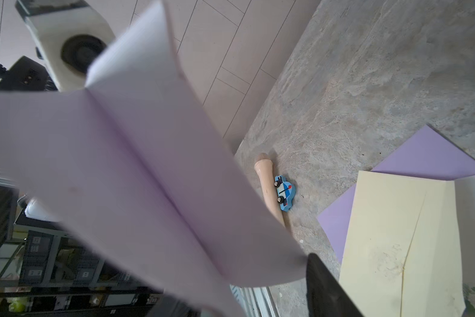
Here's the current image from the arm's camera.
Q: Compute the x-y correction (tool frame, no approach) needed to point the gripper at the cream paper envelope located at 400,278. I need it in inches. Return JSON. Count left and down as positive.
A: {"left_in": -7.6, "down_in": 6.4}
Q: How far should the end effector advance along its axis to be level with the purple sheet located at 428,157? I need it in inches. Return JSON.
A: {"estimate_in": 6.9}
Q: Fingertips to the blue toy car: how far? I need it in inches. Return JSON.
A: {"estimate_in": 14.8}
Q: Quick one: lateral offset from the jaws to the purple sheet located at 428,157? I need it in inches. Return JSON. Use signs: + is left.
A: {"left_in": -9.5}
Q: How far should I advance the hand so its fingertips are level with the cream paper envelope located at 400,278? I need it in inches. Return JSON.
A: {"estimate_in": 3.8}
